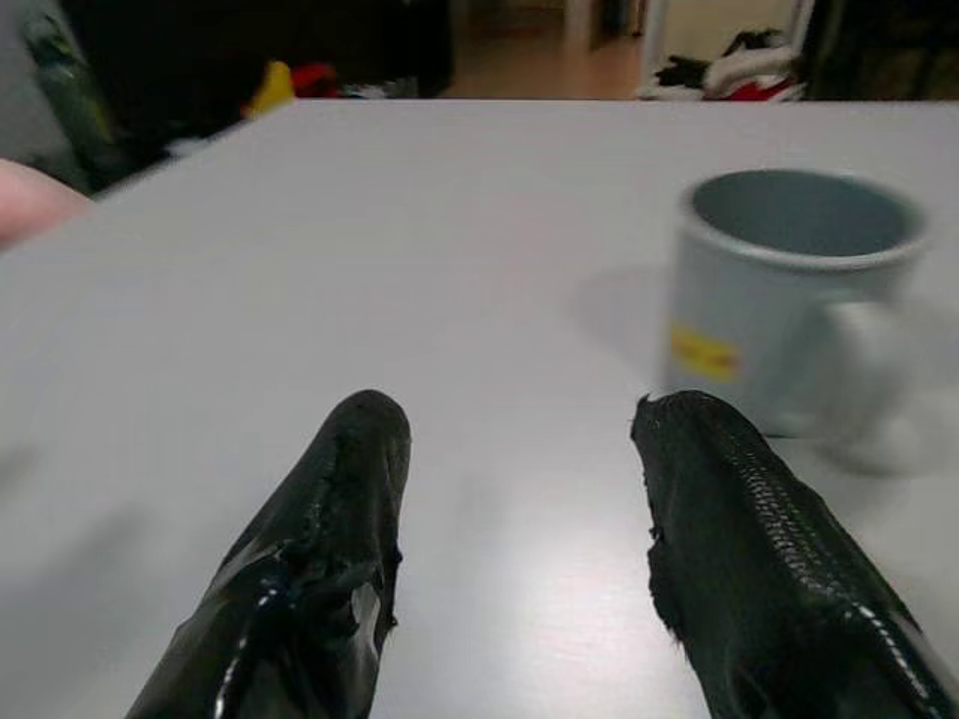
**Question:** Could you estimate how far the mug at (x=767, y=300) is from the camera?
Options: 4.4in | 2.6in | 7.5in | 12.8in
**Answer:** 7.5in

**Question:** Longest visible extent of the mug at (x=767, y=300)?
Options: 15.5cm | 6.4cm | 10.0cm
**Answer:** 10.0cm

